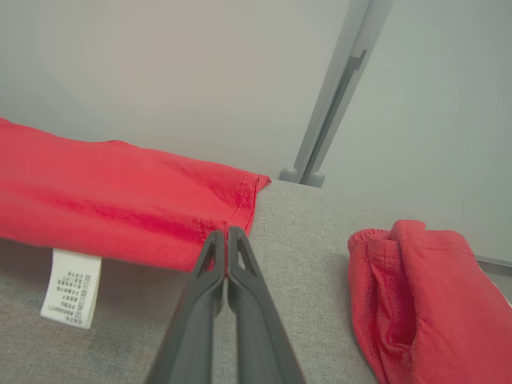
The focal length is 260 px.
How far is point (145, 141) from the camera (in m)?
0.655
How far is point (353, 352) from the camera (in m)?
0.183
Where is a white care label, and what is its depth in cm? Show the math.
Position in the image: (76, 267)
Endpoints: (64, 323), (79, 253)
Size in the image = √((79 − 64)² + (323 − 253)²) = 72 px
Real size ≈ 3.1 cm
Distance from the camera = focal length × real size / size in the image = 260 × 3.1 / 72 = 11.2 cm
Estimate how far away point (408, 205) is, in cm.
66.7
